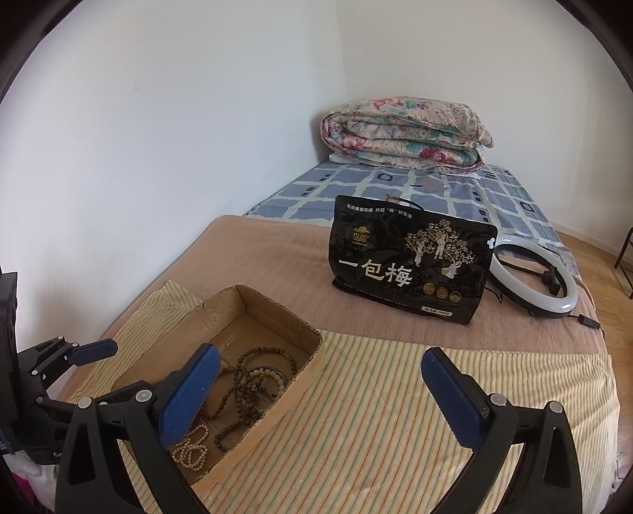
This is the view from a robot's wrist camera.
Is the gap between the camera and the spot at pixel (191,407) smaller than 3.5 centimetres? no
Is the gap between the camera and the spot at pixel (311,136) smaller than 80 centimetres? no
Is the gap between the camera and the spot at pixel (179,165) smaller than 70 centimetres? yes
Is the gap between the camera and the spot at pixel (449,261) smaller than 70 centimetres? yes
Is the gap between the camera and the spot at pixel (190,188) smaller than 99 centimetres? yes
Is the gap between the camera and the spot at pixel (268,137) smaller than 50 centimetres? no
